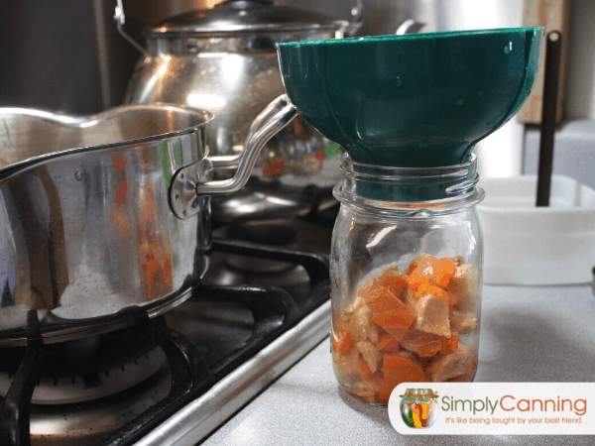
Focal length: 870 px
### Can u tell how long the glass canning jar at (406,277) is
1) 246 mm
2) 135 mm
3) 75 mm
2

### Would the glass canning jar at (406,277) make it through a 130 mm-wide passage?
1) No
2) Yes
2

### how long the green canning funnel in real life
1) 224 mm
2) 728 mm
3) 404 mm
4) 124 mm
4

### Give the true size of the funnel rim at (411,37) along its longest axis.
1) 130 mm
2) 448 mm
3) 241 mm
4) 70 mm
1

